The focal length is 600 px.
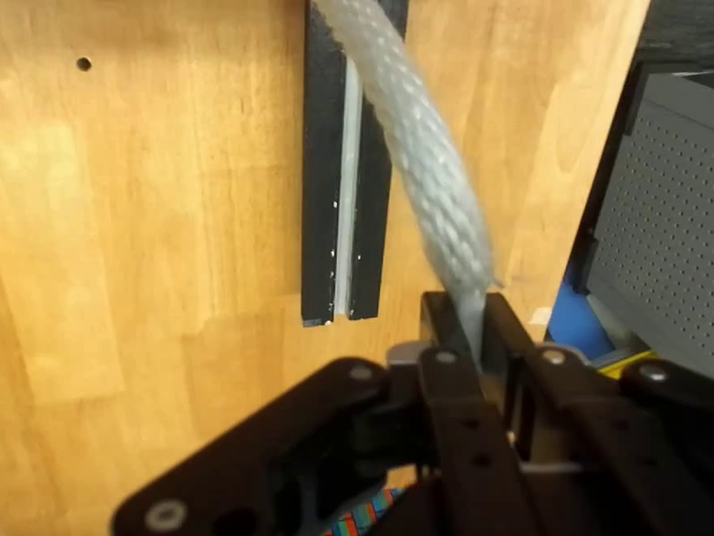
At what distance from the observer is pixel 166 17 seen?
1.363ft

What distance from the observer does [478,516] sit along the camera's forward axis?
0.243 feet

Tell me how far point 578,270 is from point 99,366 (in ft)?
3.894

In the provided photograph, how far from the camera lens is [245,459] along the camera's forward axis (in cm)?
9.4

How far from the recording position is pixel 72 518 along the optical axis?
640 mm

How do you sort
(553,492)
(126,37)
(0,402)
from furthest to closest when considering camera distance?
(0,402) → (126,37) → (553,492)

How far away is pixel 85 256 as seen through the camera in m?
0.491

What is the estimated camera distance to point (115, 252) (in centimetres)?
49.6

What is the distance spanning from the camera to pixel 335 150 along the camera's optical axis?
1.438 ft

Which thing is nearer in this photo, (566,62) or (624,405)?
(624,405)

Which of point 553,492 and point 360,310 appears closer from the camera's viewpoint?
point 553,492

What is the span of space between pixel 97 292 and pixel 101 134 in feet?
0.463

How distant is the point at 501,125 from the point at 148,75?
0.966ft

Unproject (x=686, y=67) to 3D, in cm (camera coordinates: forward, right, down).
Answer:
(133.7, 73.8, -45.0)

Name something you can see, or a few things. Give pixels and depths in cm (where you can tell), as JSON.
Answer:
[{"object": "pale lengthwise groove", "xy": [349, 178], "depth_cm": 45.9}, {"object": "rope", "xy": [435, 170]}]

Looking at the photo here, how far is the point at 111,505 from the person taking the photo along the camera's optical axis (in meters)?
0.645

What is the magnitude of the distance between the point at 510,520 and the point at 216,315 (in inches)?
19.80

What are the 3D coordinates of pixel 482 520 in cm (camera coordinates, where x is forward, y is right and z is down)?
(7.4, 1.5, 3.1)
